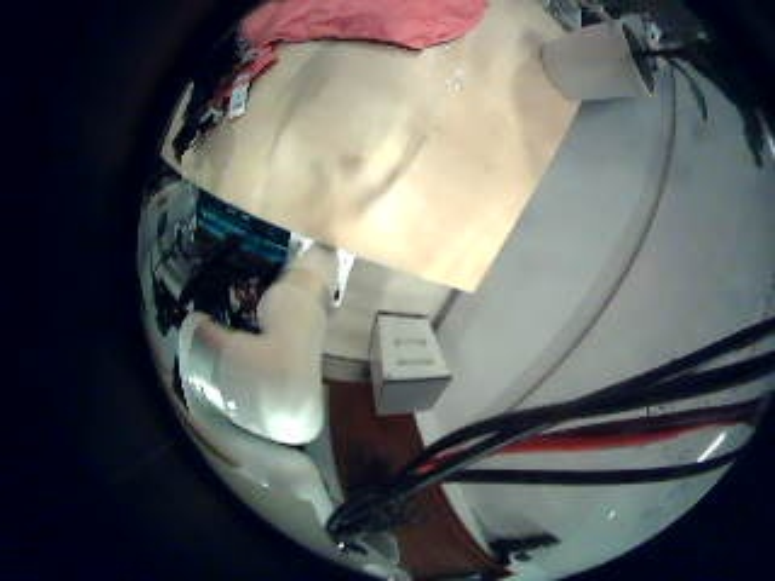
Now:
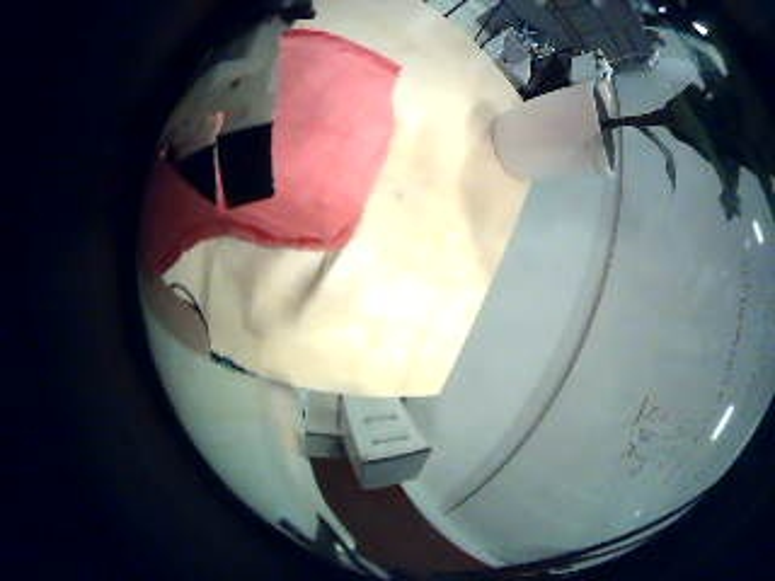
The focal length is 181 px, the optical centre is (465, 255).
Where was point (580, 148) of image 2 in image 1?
[615, 64]
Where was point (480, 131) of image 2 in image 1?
[531, 51]
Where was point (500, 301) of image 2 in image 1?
[540, 237]
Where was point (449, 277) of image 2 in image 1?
[497, 164]
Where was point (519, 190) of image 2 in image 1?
[567, 106]
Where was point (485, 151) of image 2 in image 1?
[535, 66]
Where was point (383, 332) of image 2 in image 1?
[432, 202]
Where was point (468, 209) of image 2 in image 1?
[519, 108]
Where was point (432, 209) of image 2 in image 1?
[487, 100]
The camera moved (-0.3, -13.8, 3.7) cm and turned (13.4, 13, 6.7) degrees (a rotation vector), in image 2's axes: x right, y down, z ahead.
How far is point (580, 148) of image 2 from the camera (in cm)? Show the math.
Same point in image 1: (615, 64)
Lens distortion: too large to triangulate
Depth by eye ~ 22.9 cm
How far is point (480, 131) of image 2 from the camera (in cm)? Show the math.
Same point in image 1: (531, 51)
Lens distortion: too large to triangulate
Depth by eye ~ 31.8 cm
